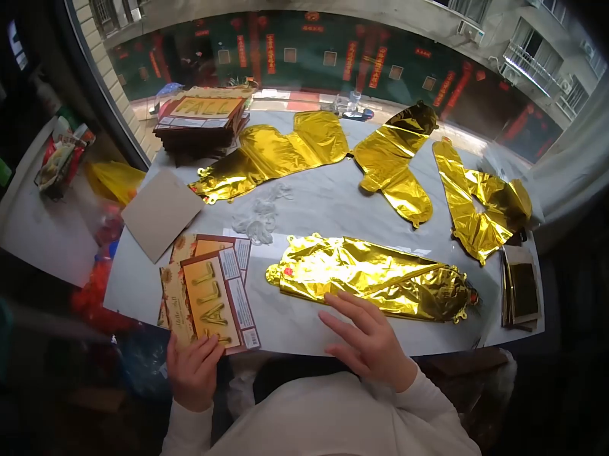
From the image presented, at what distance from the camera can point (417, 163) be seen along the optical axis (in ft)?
1.81

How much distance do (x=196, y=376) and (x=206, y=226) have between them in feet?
0.93

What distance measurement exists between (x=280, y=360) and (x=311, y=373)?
9.0 centimetres

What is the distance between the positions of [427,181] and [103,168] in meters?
1.14

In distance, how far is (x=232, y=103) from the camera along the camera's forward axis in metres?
0.46

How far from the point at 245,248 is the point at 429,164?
0.52 meters

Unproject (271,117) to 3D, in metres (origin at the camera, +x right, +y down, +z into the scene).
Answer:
(-0.089, -0.306, 0.592)

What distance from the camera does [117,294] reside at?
35.7cm

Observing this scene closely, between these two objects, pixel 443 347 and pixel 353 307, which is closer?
pixel 353 307

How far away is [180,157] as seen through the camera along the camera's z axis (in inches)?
19.81

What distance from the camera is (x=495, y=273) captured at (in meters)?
0.44

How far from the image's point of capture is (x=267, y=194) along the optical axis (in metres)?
0.47

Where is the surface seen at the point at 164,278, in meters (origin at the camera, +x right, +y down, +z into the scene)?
(-0.270, 0.095, 0.387)

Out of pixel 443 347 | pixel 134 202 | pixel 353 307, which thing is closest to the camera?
pixel 353 307

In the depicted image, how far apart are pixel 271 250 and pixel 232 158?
0.819 ft

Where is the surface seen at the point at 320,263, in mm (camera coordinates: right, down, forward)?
(29, 65, 423)

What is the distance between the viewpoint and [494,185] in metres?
0.49

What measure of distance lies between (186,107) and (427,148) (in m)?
0.65

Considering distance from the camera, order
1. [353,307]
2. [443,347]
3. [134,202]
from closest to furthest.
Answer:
[353,307] → [443,347] → [134,202]

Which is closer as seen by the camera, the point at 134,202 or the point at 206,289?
the point at 206,289

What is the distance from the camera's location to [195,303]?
0.38 meters

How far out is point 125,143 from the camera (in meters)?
0.70
